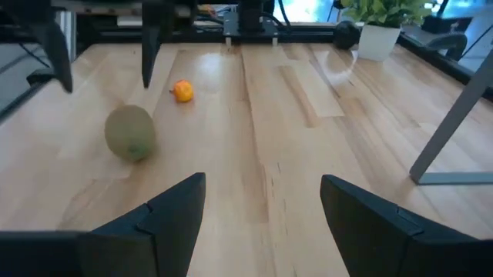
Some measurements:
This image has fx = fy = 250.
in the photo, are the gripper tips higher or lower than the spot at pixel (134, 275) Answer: Higher
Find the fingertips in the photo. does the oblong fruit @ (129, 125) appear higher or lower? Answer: Higher
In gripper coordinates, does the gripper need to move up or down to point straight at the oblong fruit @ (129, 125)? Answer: Down
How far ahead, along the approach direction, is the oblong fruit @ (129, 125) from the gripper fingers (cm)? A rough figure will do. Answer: 15 cm
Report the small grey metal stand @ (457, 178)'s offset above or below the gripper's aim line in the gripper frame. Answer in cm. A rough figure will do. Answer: Down: 8 cm
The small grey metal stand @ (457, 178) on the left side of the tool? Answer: No
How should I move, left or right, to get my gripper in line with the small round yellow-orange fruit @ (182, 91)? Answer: Left
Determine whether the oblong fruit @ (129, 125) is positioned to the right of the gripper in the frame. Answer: No
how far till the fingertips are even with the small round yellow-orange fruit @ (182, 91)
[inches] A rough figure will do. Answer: 11 in
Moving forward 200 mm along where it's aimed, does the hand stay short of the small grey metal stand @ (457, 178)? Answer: No
